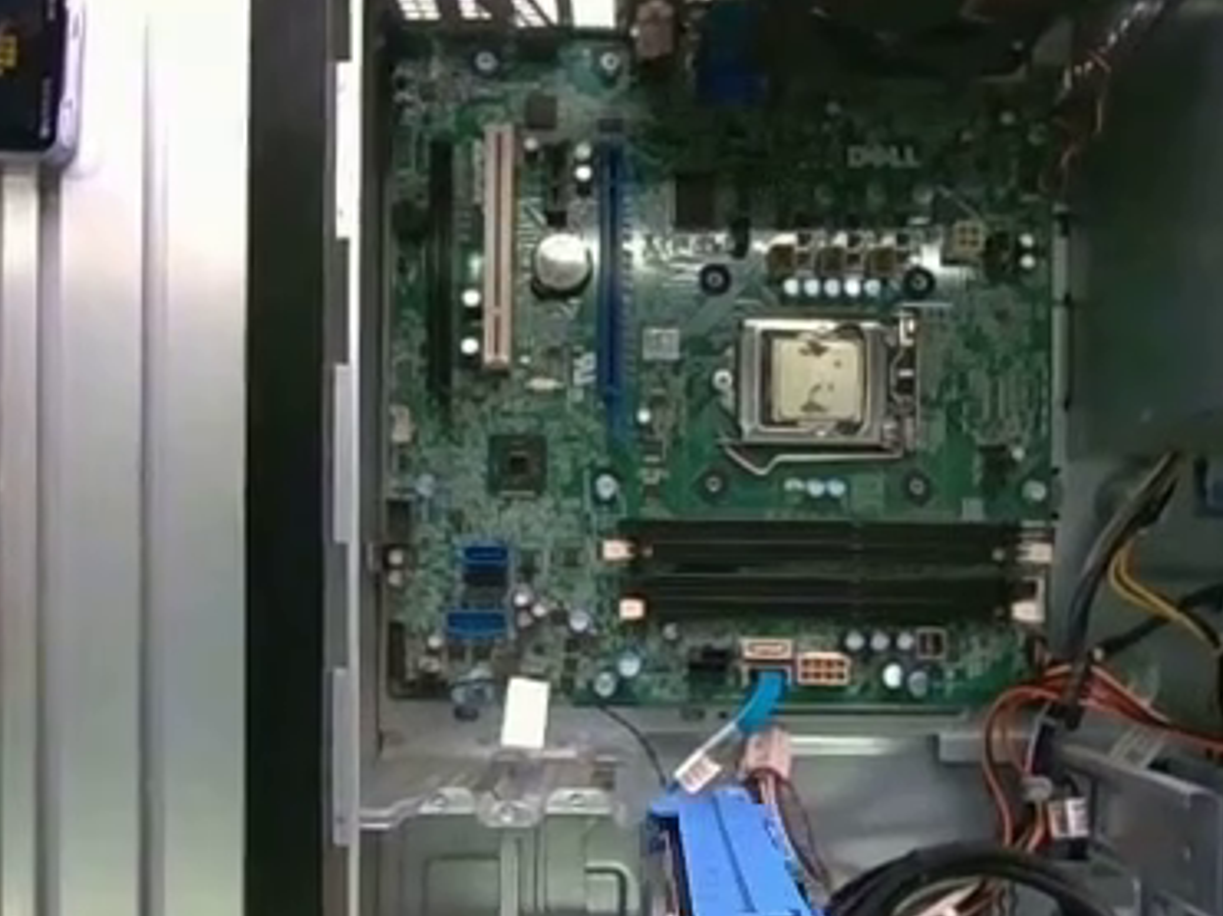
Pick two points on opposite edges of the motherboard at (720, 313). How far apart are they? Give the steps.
Physical span ~ 23.2 cm
Edges: (720, 77), (720, 703)
Apparent span = 703 - 77 = 626 px
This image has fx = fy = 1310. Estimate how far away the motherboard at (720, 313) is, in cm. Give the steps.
Depth = focal length * physical span / apparent span = 1310 * 23.2 / 626 = 48.5 cm
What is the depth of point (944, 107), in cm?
48.3
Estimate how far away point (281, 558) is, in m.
0.33
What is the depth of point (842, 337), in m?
0.48
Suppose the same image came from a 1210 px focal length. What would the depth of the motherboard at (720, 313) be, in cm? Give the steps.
Depth = focal length * physical span / apparent span = 1210 * 23.2 / 626 = 44.8 cm
